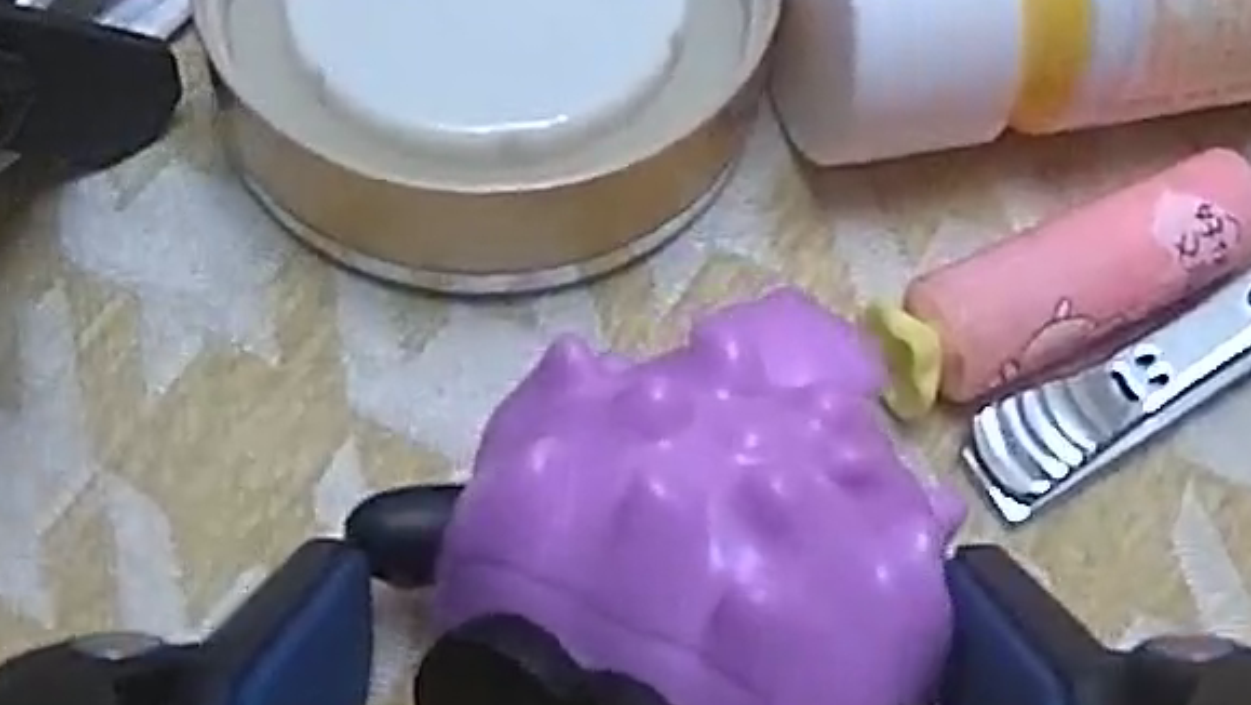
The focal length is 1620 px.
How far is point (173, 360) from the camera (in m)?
0.194
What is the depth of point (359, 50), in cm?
19.9
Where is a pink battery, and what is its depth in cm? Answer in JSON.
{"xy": [1064, 293], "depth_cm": 19.5}
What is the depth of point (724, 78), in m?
0.199
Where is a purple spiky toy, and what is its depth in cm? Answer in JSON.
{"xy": [692, 565], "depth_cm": 12.6}
